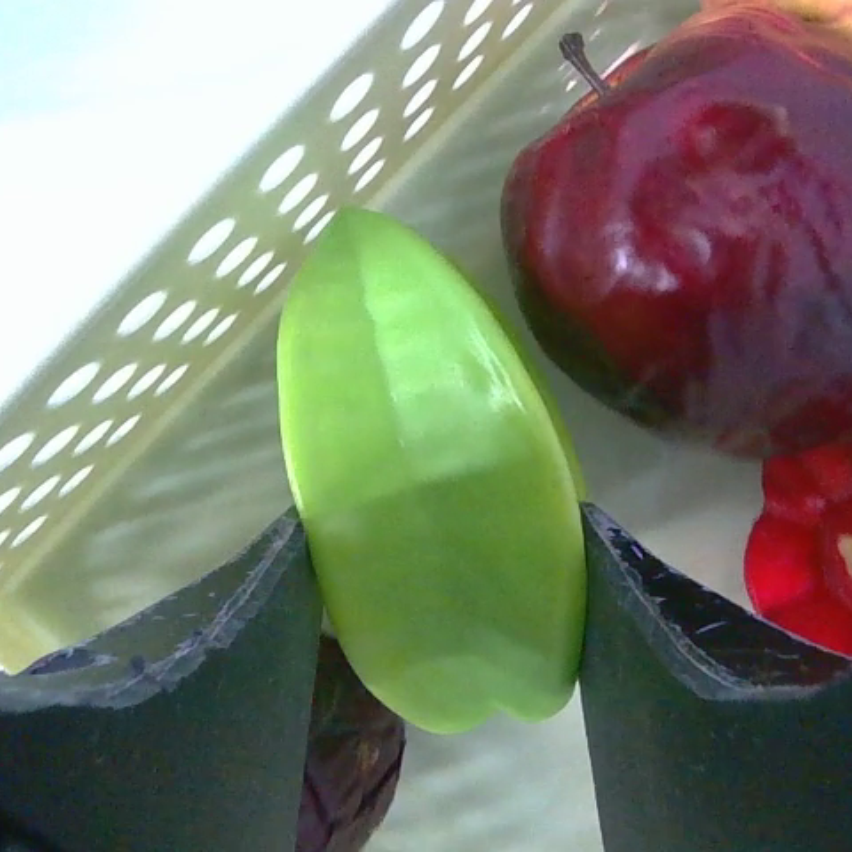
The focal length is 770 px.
Q: If x increases rightward in the image, is the image x of the dark red apple near (717,217) minus the image x of the bright green fruit near (430,457) positive or negative?
A: Positive
Q: With image rows numbered from the top starting at zero, is the row number of the dark red apple near (717,217) smaller than that of the bright green fruit near (430,457)?
A: Yes
Q: Suppose the bright green fruit near (430,457) slid a tiny bit left within the picture. Would its on-screen distance from the dark red apple near (717,217) grow?
A: Yes
